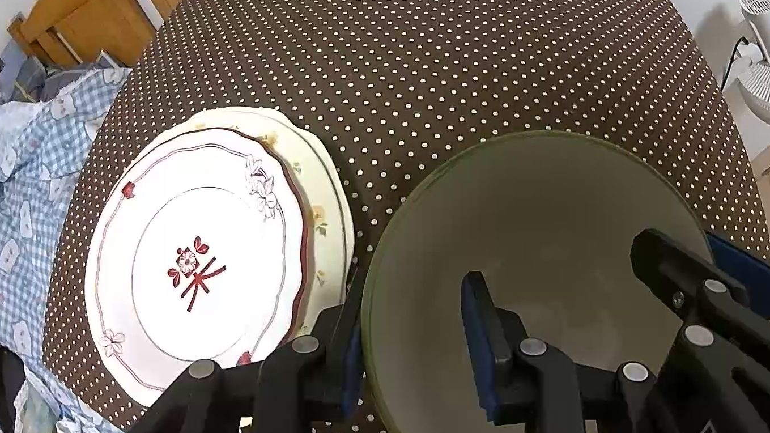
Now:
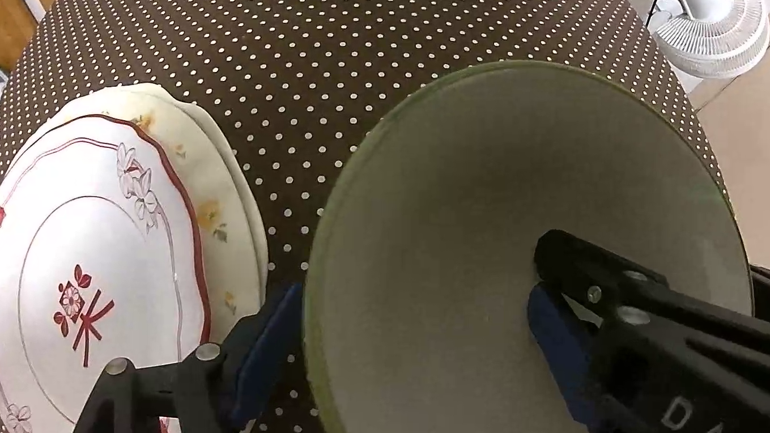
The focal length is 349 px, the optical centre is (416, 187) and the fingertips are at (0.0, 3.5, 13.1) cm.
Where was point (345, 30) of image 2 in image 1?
[435, 78]
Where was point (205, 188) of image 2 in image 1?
[314, 196]
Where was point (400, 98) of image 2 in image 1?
[471, 143]
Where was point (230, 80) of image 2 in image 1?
[338, 111]
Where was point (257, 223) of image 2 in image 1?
[349, 226]
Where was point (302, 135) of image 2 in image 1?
[392, 163]
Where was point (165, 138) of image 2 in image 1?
[286, 155]
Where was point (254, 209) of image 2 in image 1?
[348, 216]
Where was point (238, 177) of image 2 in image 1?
[339, 191]
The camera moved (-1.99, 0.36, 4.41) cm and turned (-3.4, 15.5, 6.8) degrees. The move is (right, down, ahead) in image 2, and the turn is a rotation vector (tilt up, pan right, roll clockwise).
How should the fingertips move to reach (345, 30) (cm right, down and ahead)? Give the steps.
Same point in image 1: (435, 78)
Lens distortion: too large to triangulate
Depth ~ 20.8 cm
Right of the camera ~ -4.7 cm
Down from the camera ~ -10.2 cm
Offset = (right, down, depth) - fingertips = (-4.7, -10.2, 20.8) - (0.0, 3.5, 13.1) = (-4.7, -13.7, 7.7) cm
Between the fingers? no
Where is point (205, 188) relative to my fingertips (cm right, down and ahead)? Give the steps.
Same point in image 1: (314, 196)
Lens distortion: too large to triangulate
Depth ~ 11.3 cm
Right of the camera ~ -7.9 cm
Down from the camera ~ 0.0 cm
Offset = (right, down, depth) - fingertips = (-7.9, 0.0, 11.3) - (0.0, 3.5, 13.1) = (-7.9, -3.5, -1.8) cm
Between the fingers? no
